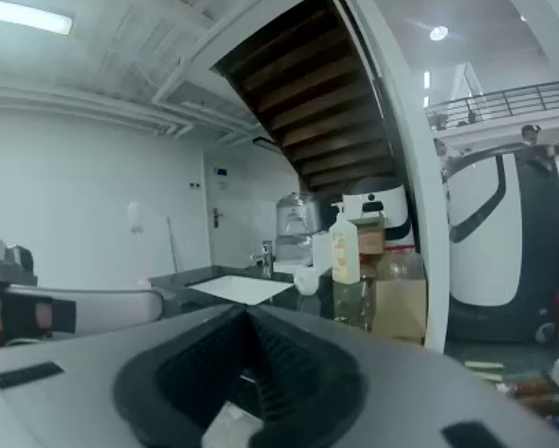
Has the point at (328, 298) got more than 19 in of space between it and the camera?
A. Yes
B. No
A
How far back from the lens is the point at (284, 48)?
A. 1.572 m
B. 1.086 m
A
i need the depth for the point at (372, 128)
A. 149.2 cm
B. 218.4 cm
B
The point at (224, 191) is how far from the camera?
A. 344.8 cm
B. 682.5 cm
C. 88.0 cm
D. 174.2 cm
A
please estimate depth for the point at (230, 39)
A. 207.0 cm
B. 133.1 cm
B
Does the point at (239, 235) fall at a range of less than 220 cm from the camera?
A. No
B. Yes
A
